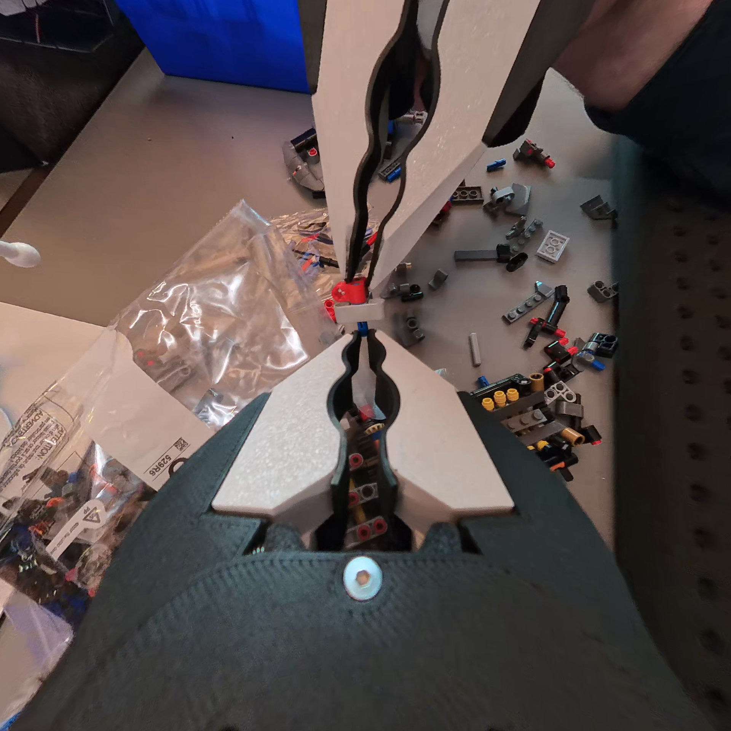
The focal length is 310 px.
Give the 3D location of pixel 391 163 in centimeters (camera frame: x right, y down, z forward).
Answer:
(2.3, -17.7, 26.9)

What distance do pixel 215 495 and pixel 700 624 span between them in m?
0.22

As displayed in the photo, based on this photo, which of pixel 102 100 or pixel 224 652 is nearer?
pixel 224 652

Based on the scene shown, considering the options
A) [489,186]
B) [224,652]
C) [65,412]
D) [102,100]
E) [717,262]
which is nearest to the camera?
[224,652]

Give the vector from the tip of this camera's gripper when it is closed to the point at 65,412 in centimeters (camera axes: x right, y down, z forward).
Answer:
(-16.9, 4.2, 2.1)

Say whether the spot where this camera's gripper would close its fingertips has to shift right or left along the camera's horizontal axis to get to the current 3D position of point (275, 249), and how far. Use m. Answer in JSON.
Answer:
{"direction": "left", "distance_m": 0.051}

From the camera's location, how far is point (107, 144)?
0.990 ft

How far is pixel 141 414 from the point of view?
16.3cm

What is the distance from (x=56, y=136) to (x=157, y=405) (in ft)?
1.09

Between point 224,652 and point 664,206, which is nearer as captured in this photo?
point 224,652

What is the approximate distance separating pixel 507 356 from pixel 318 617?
203 mm

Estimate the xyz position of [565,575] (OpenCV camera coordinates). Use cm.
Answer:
(3.5, 3.6, 5.3)

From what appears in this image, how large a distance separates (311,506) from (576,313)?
0.23 metres

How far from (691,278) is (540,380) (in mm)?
134

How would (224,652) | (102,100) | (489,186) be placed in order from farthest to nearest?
(102,100) → (489,186) → (224,652)

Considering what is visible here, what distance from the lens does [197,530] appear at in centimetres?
6.0

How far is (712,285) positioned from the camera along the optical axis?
19.9 centimetres

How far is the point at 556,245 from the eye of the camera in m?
0.24

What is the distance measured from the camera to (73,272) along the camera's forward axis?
0.25 m

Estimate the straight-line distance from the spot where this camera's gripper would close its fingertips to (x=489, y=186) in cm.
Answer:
20.6

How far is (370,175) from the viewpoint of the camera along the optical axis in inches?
4.73

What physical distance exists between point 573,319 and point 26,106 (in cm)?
49.3

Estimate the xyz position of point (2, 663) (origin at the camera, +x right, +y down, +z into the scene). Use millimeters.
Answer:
(-198, 162, 167)

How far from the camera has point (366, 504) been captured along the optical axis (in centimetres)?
15.9

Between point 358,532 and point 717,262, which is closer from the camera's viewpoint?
point 358,532

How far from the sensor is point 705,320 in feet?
0.63

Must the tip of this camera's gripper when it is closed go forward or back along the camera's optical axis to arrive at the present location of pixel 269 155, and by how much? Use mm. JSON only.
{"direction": "forward", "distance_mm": 135}
